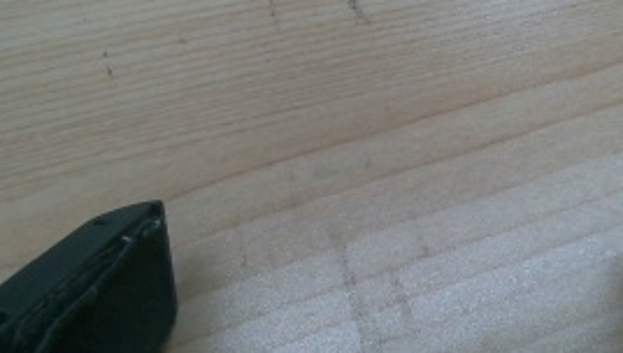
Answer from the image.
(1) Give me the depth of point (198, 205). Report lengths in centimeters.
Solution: The depth is 10.8 centimeters.
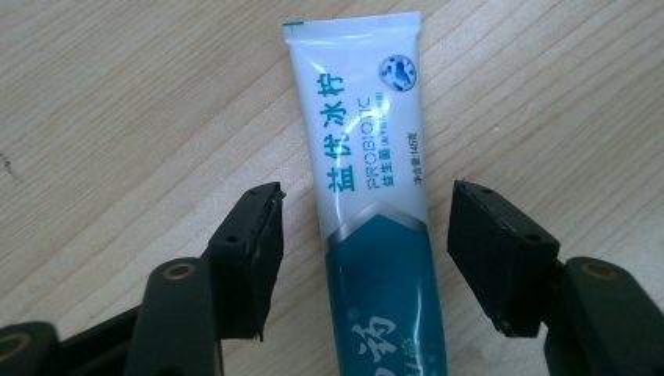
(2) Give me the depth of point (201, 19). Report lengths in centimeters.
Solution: The depth is 12.8 centimeters.
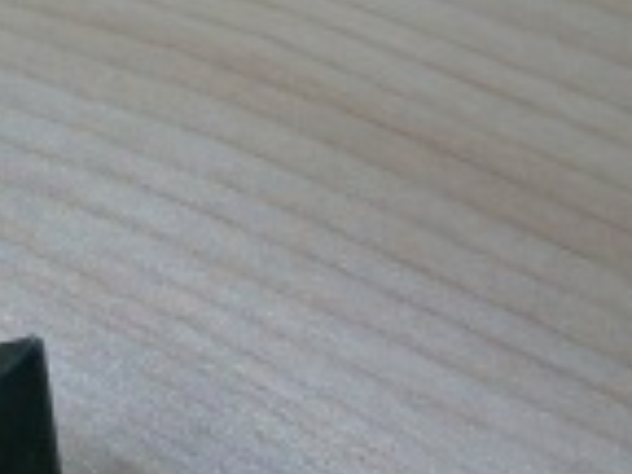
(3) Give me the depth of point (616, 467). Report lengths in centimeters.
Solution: The depth is 9.2 centimeters.
